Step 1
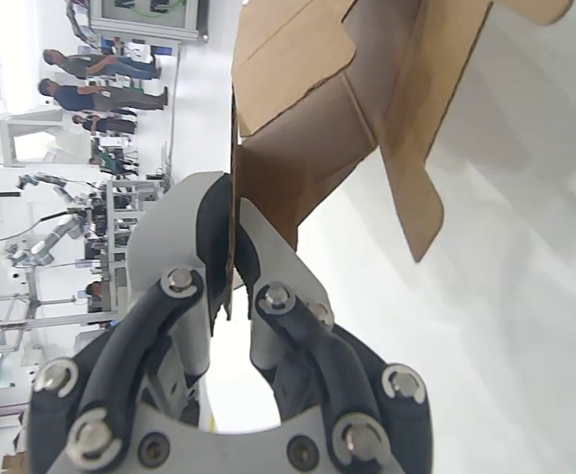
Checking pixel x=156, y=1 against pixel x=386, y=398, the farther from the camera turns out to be pixel x=156, y=1.
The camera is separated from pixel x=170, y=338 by 8 centimetres.
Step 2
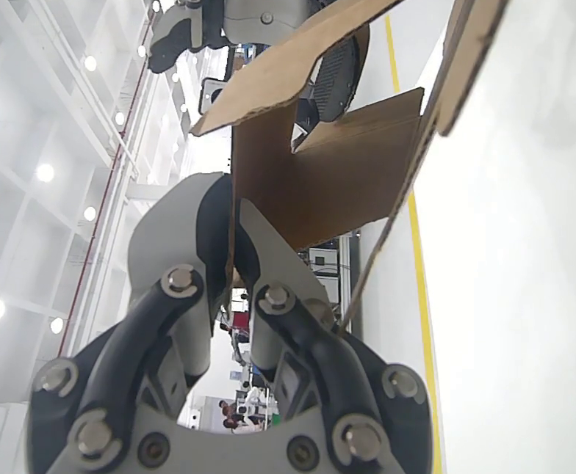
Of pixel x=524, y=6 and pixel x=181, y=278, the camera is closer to pixel x=181, y=278.
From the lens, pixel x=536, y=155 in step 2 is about 36 centimetres away.
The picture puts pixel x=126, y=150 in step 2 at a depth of 602 centimetres.
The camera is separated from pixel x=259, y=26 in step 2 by 22 centimetres.
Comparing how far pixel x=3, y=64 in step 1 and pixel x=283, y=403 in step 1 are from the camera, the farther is pixel x=3, y=64 in step 1.
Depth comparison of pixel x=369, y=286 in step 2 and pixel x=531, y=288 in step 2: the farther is pixel x=369, y=286 in step 2.
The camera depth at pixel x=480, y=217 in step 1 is 16 centimetres.
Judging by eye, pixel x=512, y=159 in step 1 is 15 centimetres from the camera.
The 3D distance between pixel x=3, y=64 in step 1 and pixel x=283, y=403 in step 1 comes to 749 centimetres.
